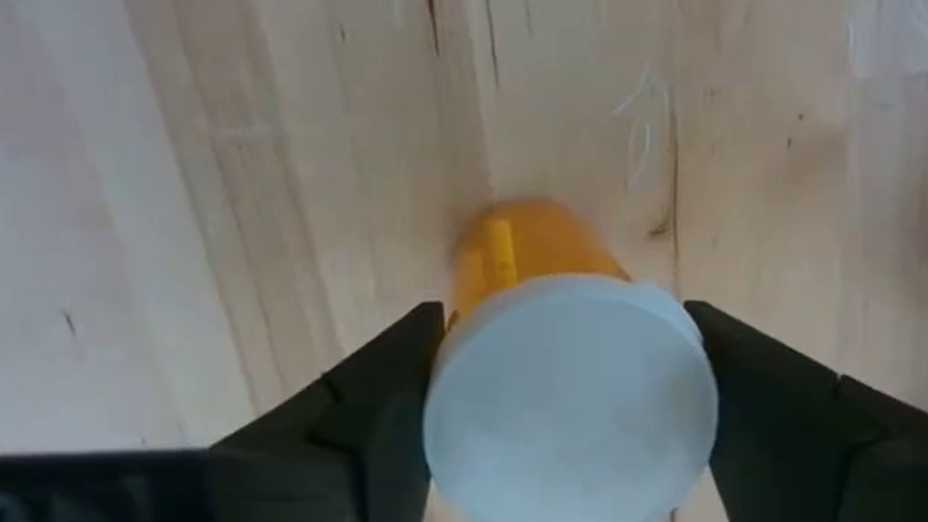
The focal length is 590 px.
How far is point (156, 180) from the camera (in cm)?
13.7
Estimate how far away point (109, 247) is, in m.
0.141
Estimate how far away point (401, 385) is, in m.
0.074
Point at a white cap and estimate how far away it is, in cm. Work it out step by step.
Location: (570, 394)
Edge pixels: (425, 411), (716, 411)
Size in pixels = 716 - 425 = 291 px
True size ≈ 4.3 cm
Distance from the camera = focal length · true size / size in pixels = 590 · 4.3 / 291 = 8.7 cm
